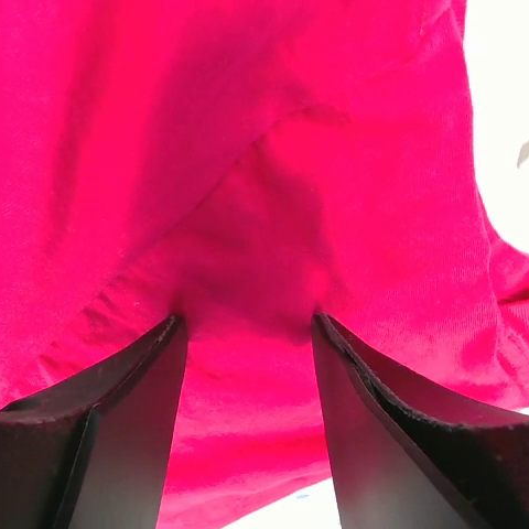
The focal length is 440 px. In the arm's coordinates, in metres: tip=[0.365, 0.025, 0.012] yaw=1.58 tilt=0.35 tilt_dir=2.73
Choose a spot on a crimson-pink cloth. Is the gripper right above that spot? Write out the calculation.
Crimson-pink cloth: at (109, 165)
Spot straight below the gripper: (244, 323)
Gap right in the image ≈ -0.036 m
Gap up in the image ≈ 0.055 m
Image right, in the arm's axes = (cos(yaw), sin(yaw)) = (cos(1.58), sin(1.58)) = (-0.009, 1.000)
Image up, in the arm's axes = (-sin(yaw), cos(yaw)) = (-1.000, -0.009)
Move = gap right * image right + gap up * image up = -0.036 * (-0.009, 1.000) + 0.055 * (-1.000, -0.009) = (-0.055, -0.036) m
New position = tip + move = (0.365, 0.025) + (-0.055, -0.036) = (0.310, -0.011) m
Length of the move = sqrt((-0.055)^2 + (-0.036)^2) = 0.066 m
Lined up (within 0.02 m)? 0.066 >= 0.02, so no
